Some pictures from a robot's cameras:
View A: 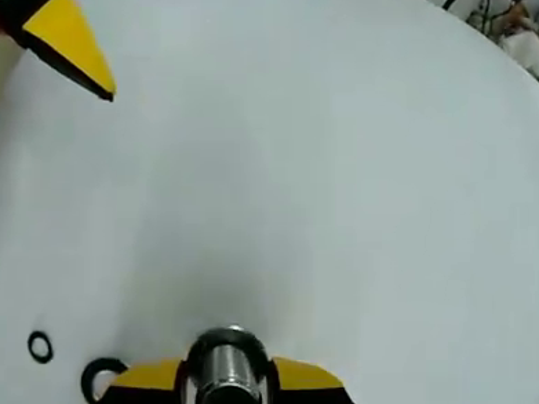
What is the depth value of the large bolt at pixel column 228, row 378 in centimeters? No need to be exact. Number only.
7
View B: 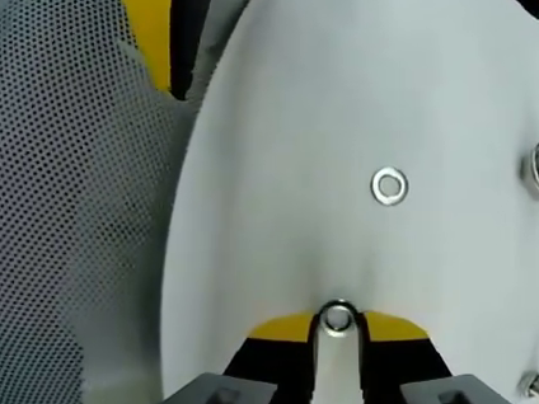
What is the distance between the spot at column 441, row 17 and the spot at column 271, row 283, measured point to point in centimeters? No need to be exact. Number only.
22
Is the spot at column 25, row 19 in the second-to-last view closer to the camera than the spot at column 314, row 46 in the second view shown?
Yes.
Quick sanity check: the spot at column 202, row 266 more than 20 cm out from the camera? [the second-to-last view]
No.
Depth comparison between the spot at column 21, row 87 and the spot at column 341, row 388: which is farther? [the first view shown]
spot at column 21, row 87
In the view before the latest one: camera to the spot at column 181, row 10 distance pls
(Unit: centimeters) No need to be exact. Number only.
20
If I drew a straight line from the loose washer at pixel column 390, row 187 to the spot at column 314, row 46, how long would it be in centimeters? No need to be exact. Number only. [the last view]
10
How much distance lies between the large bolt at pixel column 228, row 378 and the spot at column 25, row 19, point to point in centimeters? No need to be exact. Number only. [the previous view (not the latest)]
14
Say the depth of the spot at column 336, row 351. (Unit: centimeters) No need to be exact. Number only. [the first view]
14
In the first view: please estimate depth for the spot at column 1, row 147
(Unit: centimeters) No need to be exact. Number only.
14
